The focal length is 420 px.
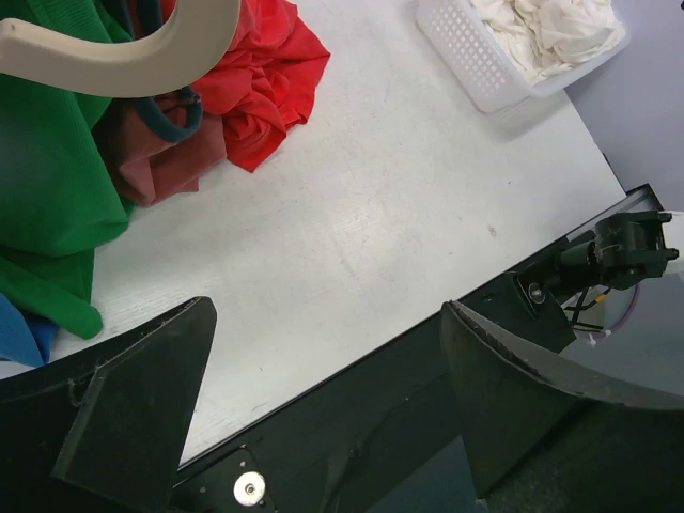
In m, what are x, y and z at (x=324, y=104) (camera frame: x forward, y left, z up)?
(0.549, 0.020, 0.206)

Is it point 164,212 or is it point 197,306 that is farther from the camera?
point 164,212

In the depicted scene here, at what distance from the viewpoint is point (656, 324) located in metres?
0.678

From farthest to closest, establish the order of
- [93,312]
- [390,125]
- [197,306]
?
[390,125] > [93,312] > [197,306]

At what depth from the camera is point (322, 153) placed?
526 mm

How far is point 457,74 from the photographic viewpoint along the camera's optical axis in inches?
25.24

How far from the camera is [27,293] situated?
0.316m

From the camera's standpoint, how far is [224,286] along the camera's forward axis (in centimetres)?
43.7

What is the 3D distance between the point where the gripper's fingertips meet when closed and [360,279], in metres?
0.350

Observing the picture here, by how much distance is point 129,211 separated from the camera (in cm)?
40.9

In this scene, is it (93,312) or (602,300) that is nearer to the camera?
(93,312)

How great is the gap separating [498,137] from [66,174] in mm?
595

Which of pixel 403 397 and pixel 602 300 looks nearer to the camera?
pixel 403 397

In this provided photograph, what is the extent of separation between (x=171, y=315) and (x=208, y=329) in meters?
0.026

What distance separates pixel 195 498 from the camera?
1.218 ft

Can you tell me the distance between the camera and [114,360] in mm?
89

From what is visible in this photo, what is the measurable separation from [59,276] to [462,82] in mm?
590

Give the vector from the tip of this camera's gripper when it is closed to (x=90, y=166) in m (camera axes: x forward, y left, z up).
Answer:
(0.111, 0.151, 0.077)

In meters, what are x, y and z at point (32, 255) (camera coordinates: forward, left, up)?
(0.336, 0.249, 0.004)

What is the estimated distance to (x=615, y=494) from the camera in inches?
2.32

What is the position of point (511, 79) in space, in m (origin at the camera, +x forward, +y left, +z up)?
(0.557, -0.229, 0.243)

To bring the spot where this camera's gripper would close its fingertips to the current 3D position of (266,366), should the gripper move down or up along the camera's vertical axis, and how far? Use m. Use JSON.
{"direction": "down", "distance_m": 0.090}

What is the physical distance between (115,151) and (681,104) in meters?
0.836

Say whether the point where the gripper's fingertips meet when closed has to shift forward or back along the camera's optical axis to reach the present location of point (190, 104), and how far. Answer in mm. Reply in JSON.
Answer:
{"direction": "forward", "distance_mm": 170}

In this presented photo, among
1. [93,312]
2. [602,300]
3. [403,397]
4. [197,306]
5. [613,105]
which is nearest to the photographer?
[197,306]

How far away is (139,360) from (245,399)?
341 mm

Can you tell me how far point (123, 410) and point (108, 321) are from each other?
0.344 meters
